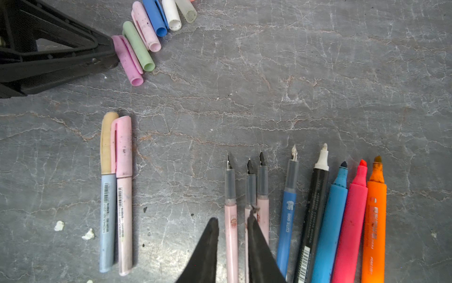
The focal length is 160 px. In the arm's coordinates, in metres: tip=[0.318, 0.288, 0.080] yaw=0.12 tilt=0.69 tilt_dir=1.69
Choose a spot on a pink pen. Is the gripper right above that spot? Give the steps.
Pink pen: at (231, 208)
Spot straight below the gripper: (230, 208)
Offset right in the picture ≈ 0.001 m
Offset up in the picture ≈ 0.000 m
Picture right, in the arm's axes = (cos(yaw), sin(yaw)) = (cos(0.12), sin(0.12)) = (0.993, 0.120)
Picture up, in the arm's axes = (-sin(yaw), cos(yaw)) = (-0.120, 0.993)
Move = offset right × picture right + offset up × picture up = 0.001 × (0.993, 0.120) + 0.000 × (-0.120, 0.993) = (0.001, 0.000) m
New position = tip + move = (0.318, 0.288) + (0.001, 0.000) = (0.319, 0.288) m
Length of the move = √(0.001² + 0.000²) = 0.001 m
Lined up (within 0.02 m)? 0.001 < 0.02, so yes
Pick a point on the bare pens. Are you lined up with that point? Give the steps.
Bare pens: at (289, 208)
Spot straight below the gripper: (230, 208)
Offset right in the picture ≈ 0.057 m
Offset up in the picture ≈ 0.001 m
Picture right, in the arm's axes = (cos(yaw), sin(yaw)) = (cos(0.12), sin(0.12)) = (0.993, 0.120)
Picture up, in the arm's axes = (-sin(yaw), cos(yaw)) = (-0.120, 0.993)
Move = offset right × picture right + offset up × picture up = 0.057 × (0.993, 0.120) + 0.001 × (-0.120, 0.993) = (0.056, 0.008) m
New position = tip + move = (0.318, 0.288) + (0.056, 0.008) = (0.374, 0.296) m
Length of the move = √(0.056² + 0.008²) = 0.057 m
Lined up (within 0.02 m)? 0.057 ≥ 0.02, so no
